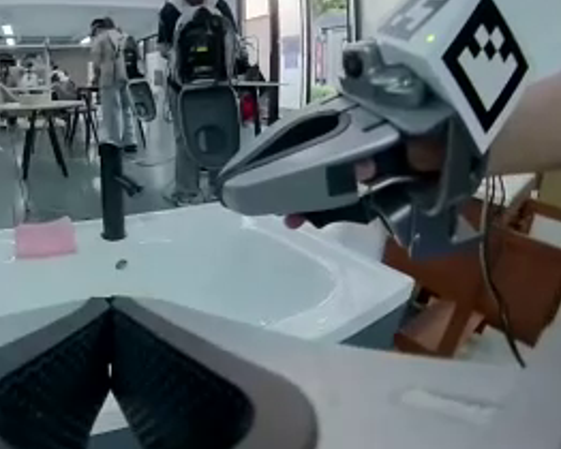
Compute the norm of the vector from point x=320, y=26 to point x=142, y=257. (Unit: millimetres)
My estimate is 5143 millimetres.
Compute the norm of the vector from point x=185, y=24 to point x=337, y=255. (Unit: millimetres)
My estimate is 1359 millimetres.
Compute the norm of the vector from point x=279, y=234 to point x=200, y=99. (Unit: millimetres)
My estimate is 1112 millimetres.
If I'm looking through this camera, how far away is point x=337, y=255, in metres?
I'd say 0.611 metres.
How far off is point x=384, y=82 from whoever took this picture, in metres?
0.192 metres or so.
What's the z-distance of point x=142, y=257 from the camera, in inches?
Its depth is about 20.0 inches.
